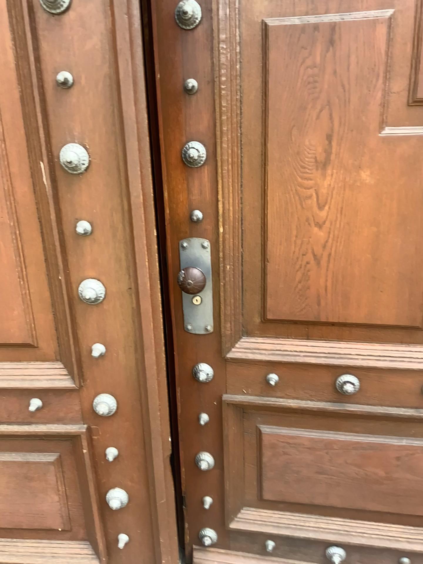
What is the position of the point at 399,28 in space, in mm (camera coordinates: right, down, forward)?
(400, -526, 998)

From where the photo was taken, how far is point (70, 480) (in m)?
1.31

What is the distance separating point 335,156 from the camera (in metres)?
1.10

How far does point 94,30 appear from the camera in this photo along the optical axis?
933 millimetres

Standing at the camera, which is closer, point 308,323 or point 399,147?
point 399,147

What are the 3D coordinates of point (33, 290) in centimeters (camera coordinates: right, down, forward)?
(-43, 4, 113)

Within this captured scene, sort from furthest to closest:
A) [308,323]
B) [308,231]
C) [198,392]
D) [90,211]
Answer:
1. [198,392]
2. [308,323]
3. [308,231]
4. [90,211]

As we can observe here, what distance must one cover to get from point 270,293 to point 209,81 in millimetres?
542

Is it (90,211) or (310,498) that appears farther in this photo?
(310,498)

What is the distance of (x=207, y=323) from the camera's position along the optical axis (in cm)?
128

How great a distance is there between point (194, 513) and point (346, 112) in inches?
50.1

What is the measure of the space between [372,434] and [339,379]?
200 mm

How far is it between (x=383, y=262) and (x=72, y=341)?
2.59 ft

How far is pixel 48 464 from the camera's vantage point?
1.30m

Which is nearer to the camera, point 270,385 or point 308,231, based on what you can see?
point 308,231

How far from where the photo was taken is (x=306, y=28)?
102 centimetres

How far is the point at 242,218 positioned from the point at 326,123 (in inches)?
11.7

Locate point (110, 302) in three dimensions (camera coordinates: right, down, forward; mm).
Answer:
(-239, 62, 1115)

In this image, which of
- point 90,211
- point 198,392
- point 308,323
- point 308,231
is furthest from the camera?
point 198,392

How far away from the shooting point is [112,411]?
121 cm

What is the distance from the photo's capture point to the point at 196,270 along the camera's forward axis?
122 centimetres

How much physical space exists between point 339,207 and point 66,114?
655mm

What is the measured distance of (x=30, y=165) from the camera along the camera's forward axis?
40.7 inches
